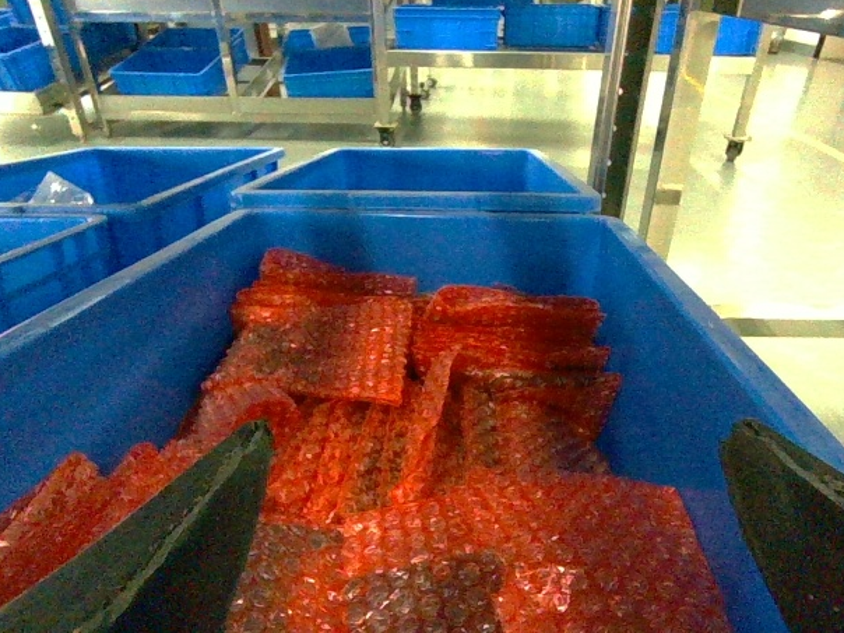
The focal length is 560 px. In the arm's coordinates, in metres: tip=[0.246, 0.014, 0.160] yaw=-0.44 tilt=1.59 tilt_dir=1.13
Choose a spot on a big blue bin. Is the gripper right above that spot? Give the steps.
Big blue bin: pixel (99, 375)
Going straight down, the gripper lands: below the picture
Gap right in the picture ≈ -0.196 m
Gap up in the picture ≈ 0.170 m
Picture right, in the arm's axes = (cos(yaw), sin(yaw)) = (cos(-0.44), sin(-0.44)) = (0.905, -0.426)
Picture up, in the arm's axes = (-sin(yaw), cos(yaw)) = (0.426, 0.905)
Move = gap right × picture right + gap up × picture up = -0.196 × (0.905, -0.426) + 0.170 × (0.426, 0.905) = (-0.105, 0.237) m
Goal = tip + move = (0.246, 0.014) + (-0.105, 0.237) = (0.141, 0.251) m
Length of the move = √((-0.105)² + 0.237²) = 0.259 m
Lined up (within 0.02 m)? 0.259 ≥ 0.02, so no
